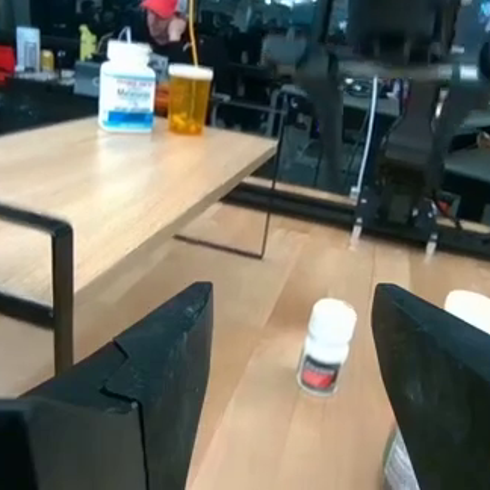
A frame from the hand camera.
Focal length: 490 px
[request] To get the tool pointing straight at the small white bottle at (127, 76), which way do I go and by how much? A rough figure will do.
[reply] Left: 13cm / up: 3cm
[request] For the white cap at (331, 316), what's the left/right correction for the gripper? A rough figure will do.
[reply] Right: 5cm
[request] what depth is the small white bottle at (127, 76) at
A rough figure will do.
[reply] Approximately 47cm
[request] How much does the wrist need to advance for the fingertips to be even with the white cap at (331, 316)? A rough figure will do.
[reply] Approximately 22cm
